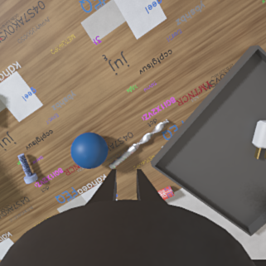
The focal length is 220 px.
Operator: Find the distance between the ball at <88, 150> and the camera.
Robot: Estimated at 9 in.
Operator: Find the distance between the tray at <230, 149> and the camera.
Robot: Estimated at 11 in.
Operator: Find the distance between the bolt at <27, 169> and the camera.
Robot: Estimated at 11 in.
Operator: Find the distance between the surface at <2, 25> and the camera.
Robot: Estimated at 9 in.
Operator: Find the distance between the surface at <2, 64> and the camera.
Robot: Estimated at 9 in.
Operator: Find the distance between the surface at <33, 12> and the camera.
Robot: Estimated at 9 in.
